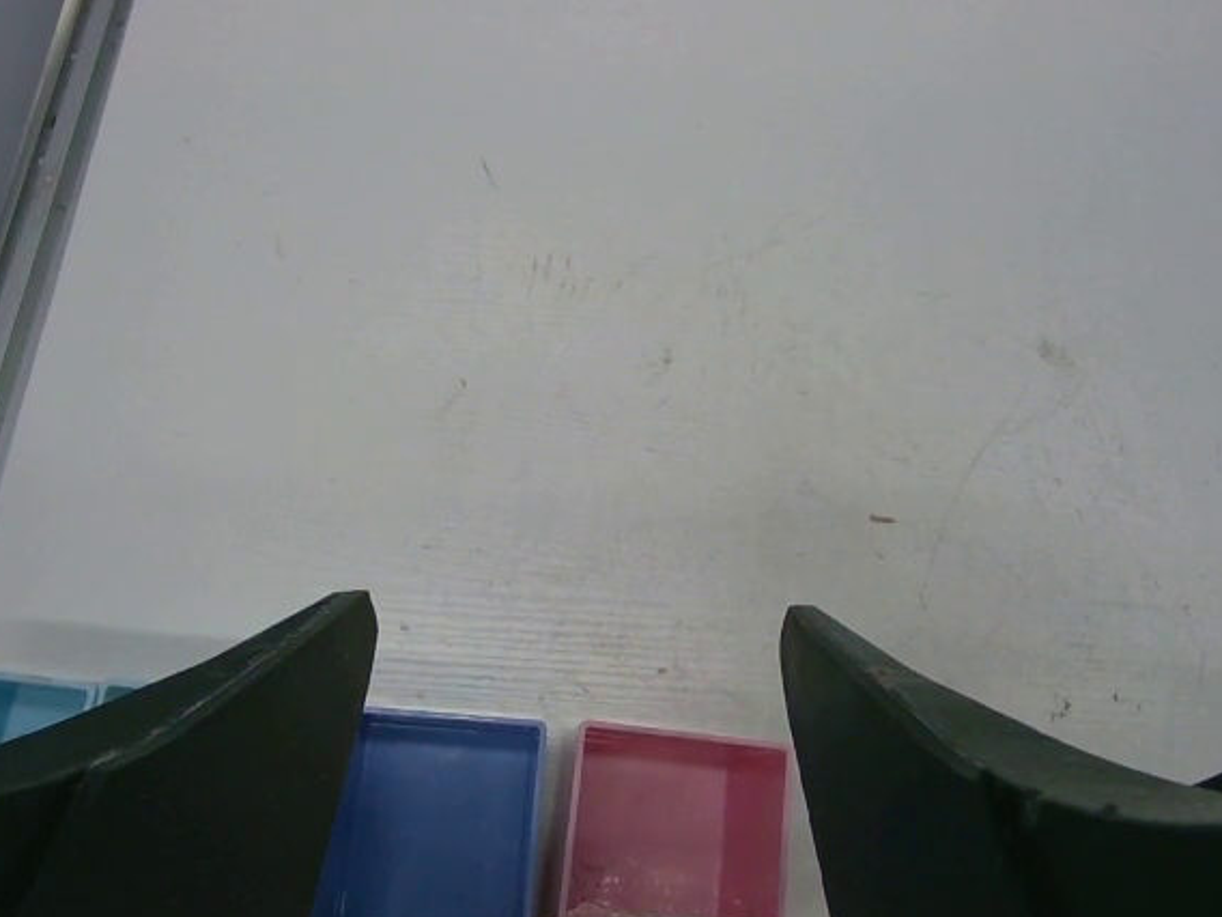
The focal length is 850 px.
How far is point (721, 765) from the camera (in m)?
0.347
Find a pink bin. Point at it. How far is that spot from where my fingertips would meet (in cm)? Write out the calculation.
Where the fingertips would meet: pixel (573, 619), depth ≈ 14.9 cm
Pink bin: pixel (676, 814), depth ≈ 34.3 cm
Ahead = object depth - fingertip depth = 34.3 - 14.9 = 19.4 cm
Right of the fingertips ≈ 3.5 cm
Down from the fingertips ≈ 10.2 cm
Straight-line distance = √(ahead² + right² + down²) = √(19.4² + 3.5² + 10.2²) = 22.2 cm
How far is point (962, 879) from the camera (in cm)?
7.2
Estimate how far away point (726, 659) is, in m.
0.365
